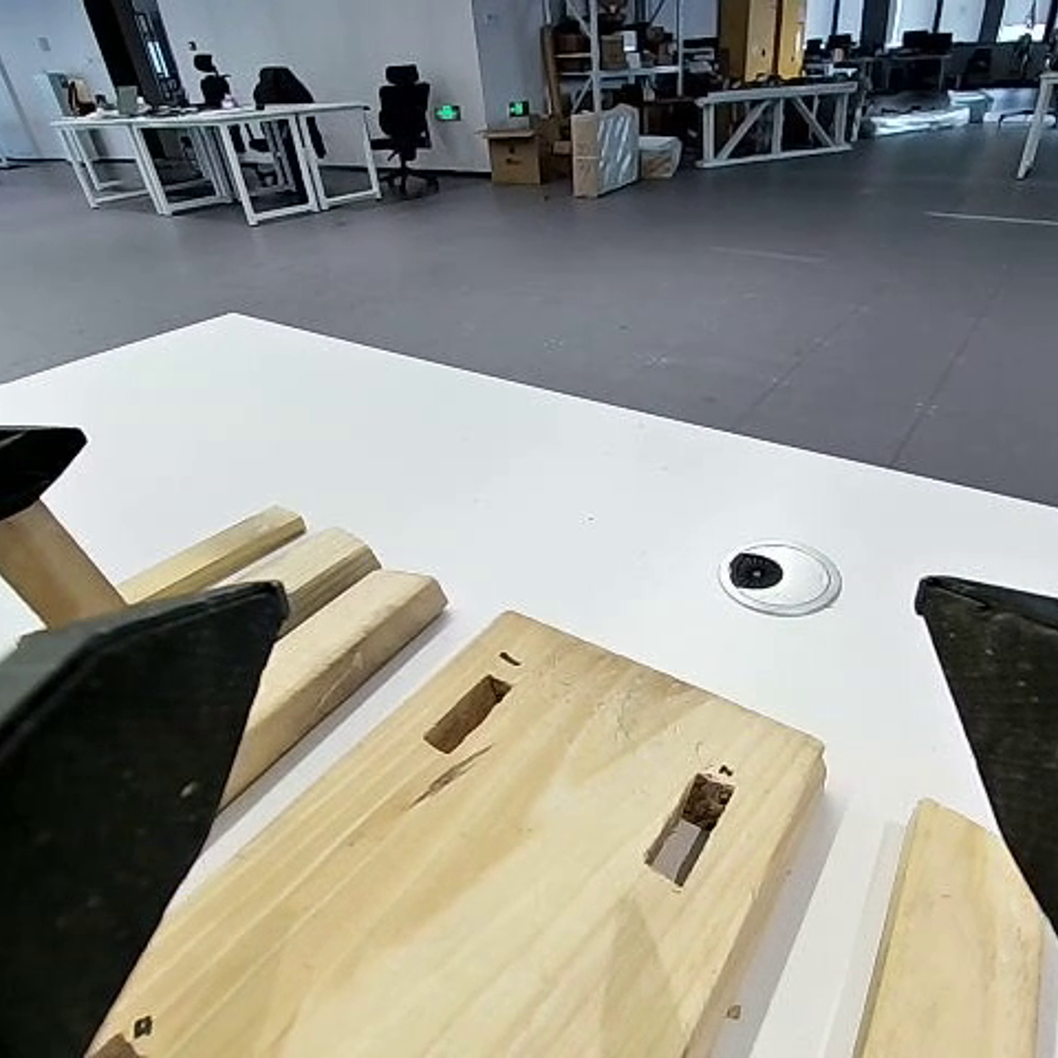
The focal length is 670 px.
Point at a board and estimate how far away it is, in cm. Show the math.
Position in the image: (955, 979)
Edge pixels: (884, 928), (1042, 939)
Size in pixels = sqrt((1042 - 884)^2 + (939 - 928)^2) = 158 px
Actual size ≈ 3.9 cm
Distance = focal length * actual size / size in pixels = 670 * 3.9 / 158 = 16.5 cm
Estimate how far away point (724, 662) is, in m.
0.286
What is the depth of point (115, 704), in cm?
6.4
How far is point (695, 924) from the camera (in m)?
0.175
